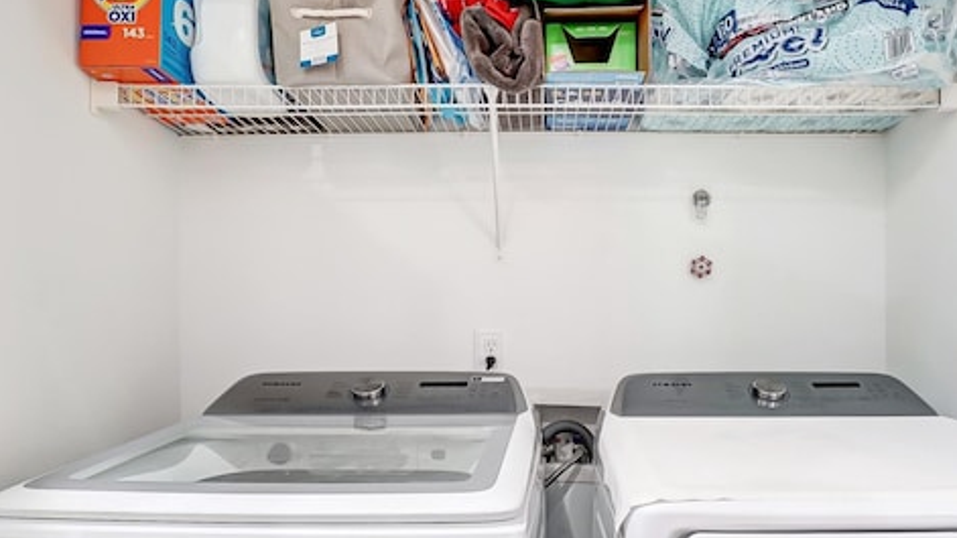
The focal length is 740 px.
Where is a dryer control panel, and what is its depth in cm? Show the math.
Location: (767, 394)
Endpoints: (616, 394), (933, 411)
Apparent size = sqrt((933 - 616)**2 + (411 - 394)**2) = 317 px
Real size ~ 59.0 cm
Depth = focal length * real size / apparent size = 740 * 59.0 / 317 = 137.7 cm
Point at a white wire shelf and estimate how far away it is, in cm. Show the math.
Location: (521, 106)
Endpoints: (94, 106), (947, 106)
Apparent size = 947 - 94 = 853 px
Real size ~ 166.3 cm
Depth = focal length * real size / apparent size = 740 * 166.3 / 853 = 144.3 cm
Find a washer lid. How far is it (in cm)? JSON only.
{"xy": [313, 455], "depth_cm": 117.4}
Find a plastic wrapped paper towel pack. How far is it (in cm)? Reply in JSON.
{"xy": [815, 15], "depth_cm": 131.8}
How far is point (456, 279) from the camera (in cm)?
166.4
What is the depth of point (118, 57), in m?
1.282
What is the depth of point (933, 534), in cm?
86.8
